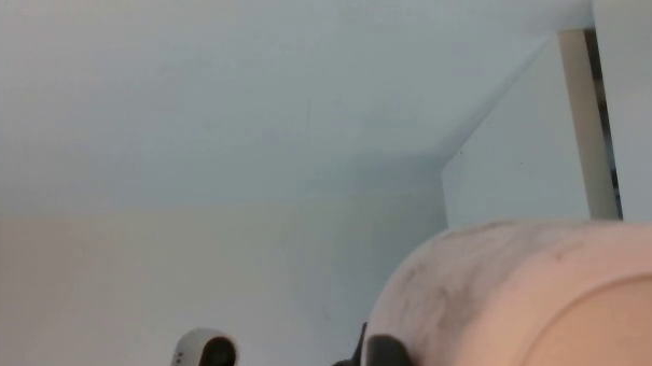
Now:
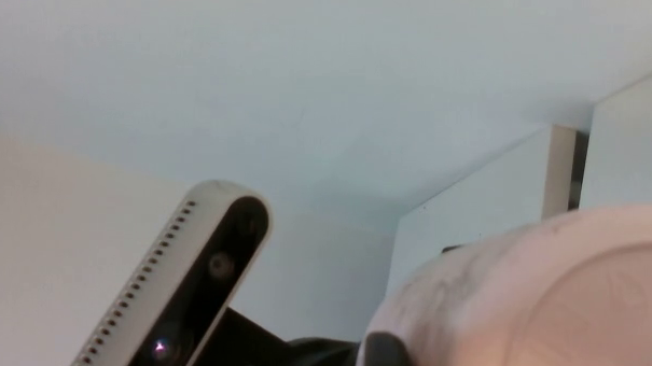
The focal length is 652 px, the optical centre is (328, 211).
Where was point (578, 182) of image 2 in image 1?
[599, 80]
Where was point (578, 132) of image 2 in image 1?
[584, 31]
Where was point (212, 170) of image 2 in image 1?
[248, 182]
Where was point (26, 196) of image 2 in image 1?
[89, 261]
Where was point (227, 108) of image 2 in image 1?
[238, 121]
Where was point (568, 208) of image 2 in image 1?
[599, 112]
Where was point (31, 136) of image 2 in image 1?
[76, 204]
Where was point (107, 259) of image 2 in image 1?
[180, 296]
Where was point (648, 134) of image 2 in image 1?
[651, 12]
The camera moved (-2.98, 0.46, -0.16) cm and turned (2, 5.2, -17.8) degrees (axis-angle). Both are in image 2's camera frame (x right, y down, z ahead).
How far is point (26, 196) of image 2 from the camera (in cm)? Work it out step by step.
In image 1: (89, 261)
Lens distortion: small
Corrected for the turn = (89, 261) rotated by (-2, -5.2, 17.8) degrees = (12, 198)
Parallax in x = 12 - 26 = -14 px
Pixels from centre = 12 - 328 = -316 px
Depth = (focal length * move right - pixels from centre * move ahead) / parallax = (652 * (-2.98) - (-316) * (-0.16)) / (-14) = (-1942.96 - 50.56) / (-14) = -1993.52 / (-14) = 142.4 cm
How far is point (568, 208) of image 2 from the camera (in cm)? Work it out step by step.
In image 1: (599, 112)
Lens distortion: small
Corrected for the turn = (599, 112) rotated by (-2, -5.2, 17.8) degrees = (545, 213)
Parallax in x = 545 - 568 = -23 px
Pixels from centre = 545 - 328 = 217 px
Depth = (focal length * move right - pixels from centre * move ahead) / parallax = (652 * (-2.98) - 217 * (-0.16)) / (-23) = (-1942.96 - (-34.72)) / (-23) = -1908.24 / (-23) = 83.0 cm
